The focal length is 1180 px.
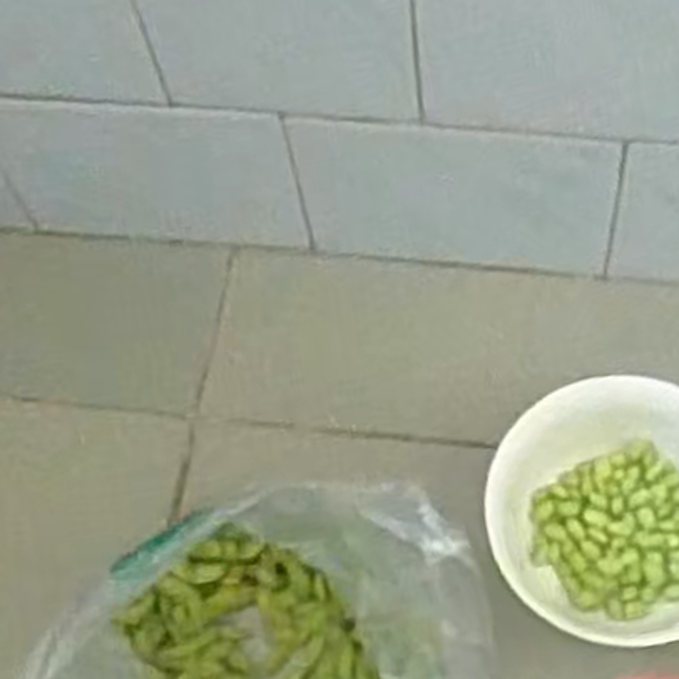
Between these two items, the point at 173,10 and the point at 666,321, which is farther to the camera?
the point at 666,321

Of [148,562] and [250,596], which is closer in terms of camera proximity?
[148,562]

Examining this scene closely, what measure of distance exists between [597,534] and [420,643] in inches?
4.91

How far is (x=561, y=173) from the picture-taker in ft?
2.260

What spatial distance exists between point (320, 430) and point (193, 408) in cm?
8.7

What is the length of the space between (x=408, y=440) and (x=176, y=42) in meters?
0.276

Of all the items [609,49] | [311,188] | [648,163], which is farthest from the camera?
[311,188]

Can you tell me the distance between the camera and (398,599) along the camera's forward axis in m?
0.639

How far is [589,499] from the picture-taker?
68.7 centimetres

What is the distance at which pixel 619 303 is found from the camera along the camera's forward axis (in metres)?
0.759

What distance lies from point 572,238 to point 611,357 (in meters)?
0.080

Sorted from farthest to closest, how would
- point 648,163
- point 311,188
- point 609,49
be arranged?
point 311,188 > point 648,163 > point 609,49

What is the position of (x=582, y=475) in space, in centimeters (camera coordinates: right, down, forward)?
(14.4, 8.1, 69.5)

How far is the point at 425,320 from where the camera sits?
0.770 metres

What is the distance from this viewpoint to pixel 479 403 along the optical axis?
0.752 metres

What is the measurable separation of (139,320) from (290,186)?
0.143 meters

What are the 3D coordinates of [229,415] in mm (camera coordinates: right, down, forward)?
(-70, 49, 771)

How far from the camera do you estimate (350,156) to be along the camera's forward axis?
71.1cm

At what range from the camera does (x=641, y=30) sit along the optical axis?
57.9cm

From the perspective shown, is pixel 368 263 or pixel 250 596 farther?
pixel 368 263

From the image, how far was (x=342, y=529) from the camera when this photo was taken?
644 mm

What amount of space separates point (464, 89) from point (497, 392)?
21.0 cm

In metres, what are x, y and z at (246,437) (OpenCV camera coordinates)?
(-0.059, 0.062, 0.761)
